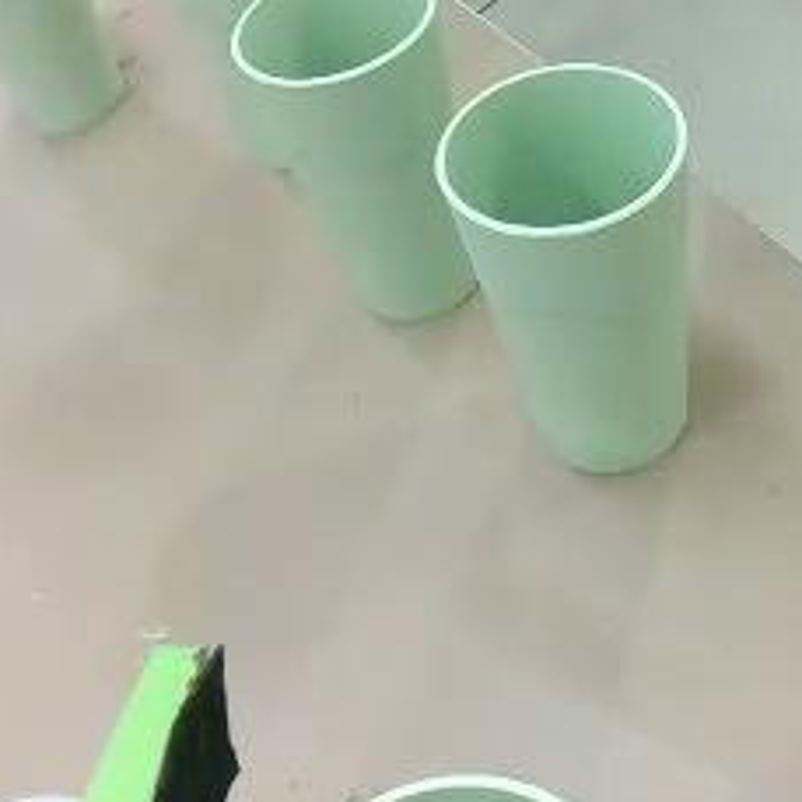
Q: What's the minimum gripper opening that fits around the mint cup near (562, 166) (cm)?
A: ~7cm
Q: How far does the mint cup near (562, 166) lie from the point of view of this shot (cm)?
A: ~48cm
